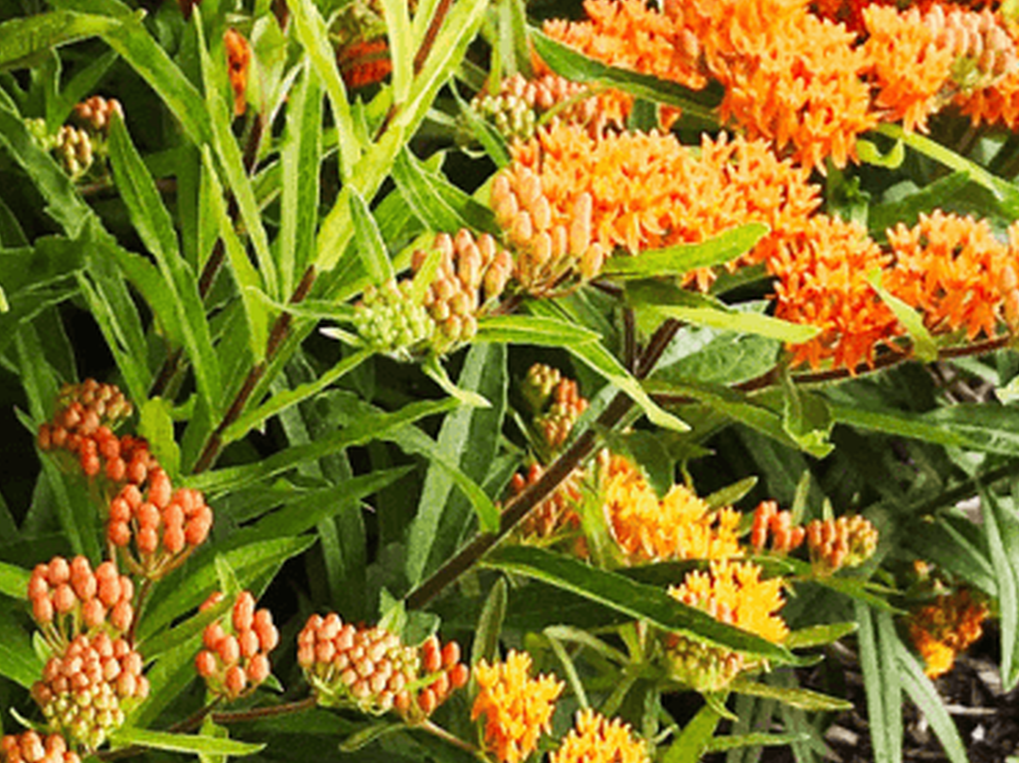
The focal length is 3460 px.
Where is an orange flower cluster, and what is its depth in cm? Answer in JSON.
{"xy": [634, 196], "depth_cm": 72.0}
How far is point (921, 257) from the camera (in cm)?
76.8
